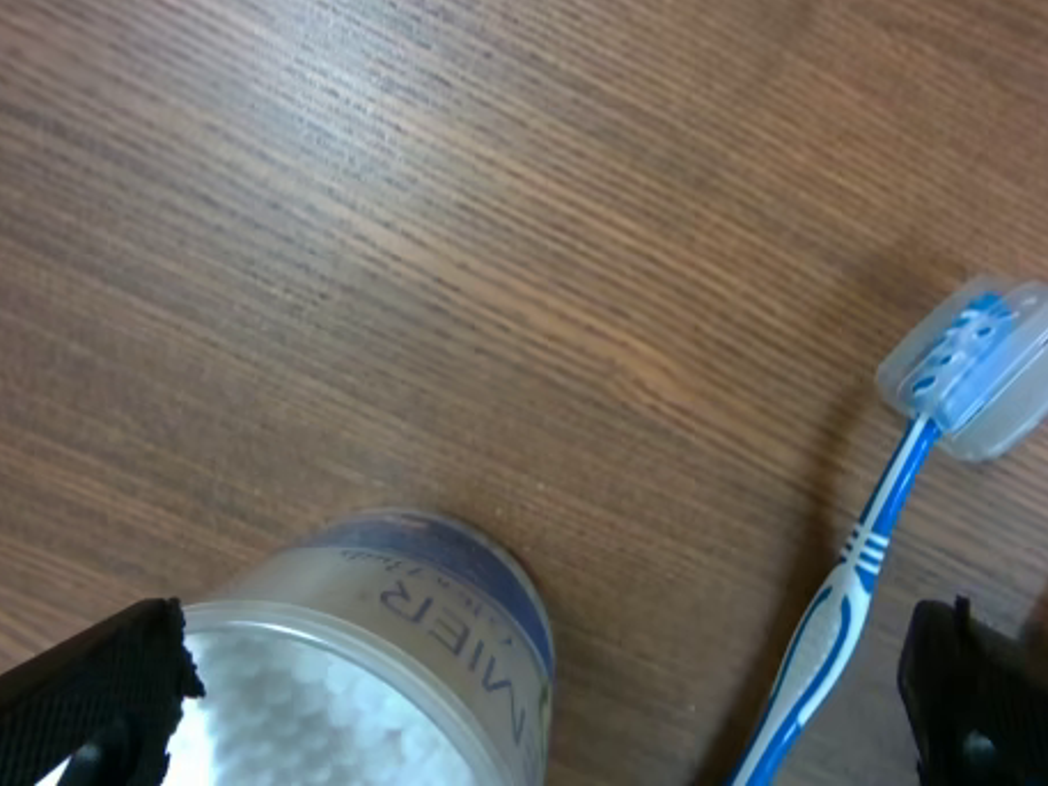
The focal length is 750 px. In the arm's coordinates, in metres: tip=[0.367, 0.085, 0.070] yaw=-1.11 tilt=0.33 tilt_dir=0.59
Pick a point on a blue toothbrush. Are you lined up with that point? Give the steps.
Blue toothbrush: pixel (998, 351)
Where the gripper would land: (562, 469)
Gap right in the picture ≈ 0.089 m
Gap up in the picture ≈ 0.032 m
Picture right, in the arm's axes = (cos(yaw), sin(yaw)) = (cos(-1.11), sin(-1.11)) = (0.445, -0.896)
Picture up, in the arm's axes = (-sin(yaw), cos(yaw)) = (0.896, 0.445)
Move = gap right · picture right + gap up · picture up = 0.089 · (0.445, -0.896) + 0.032 · (0.896, 0.445) = (0.068, -0.066) m
Target = tip + move = (0.367, 0.085) + (0.068, -0.066) = (0.435, 0.019) m
Length of the move = √(0.068² + (-0.066)²) = 0.095 m
Lined up (within 0.02 m)? 0.095 ≥ 0.02, so no
